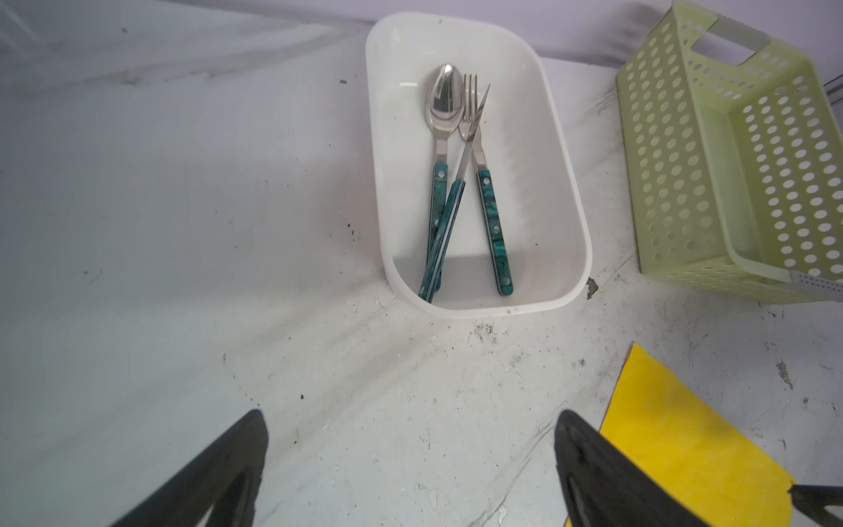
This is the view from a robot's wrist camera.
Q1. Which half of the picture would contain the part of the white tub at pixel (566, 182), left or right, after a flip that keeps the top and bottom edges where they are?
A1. left

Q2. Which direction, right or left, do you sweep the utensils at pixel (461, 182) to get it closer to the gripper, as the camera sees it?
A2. left

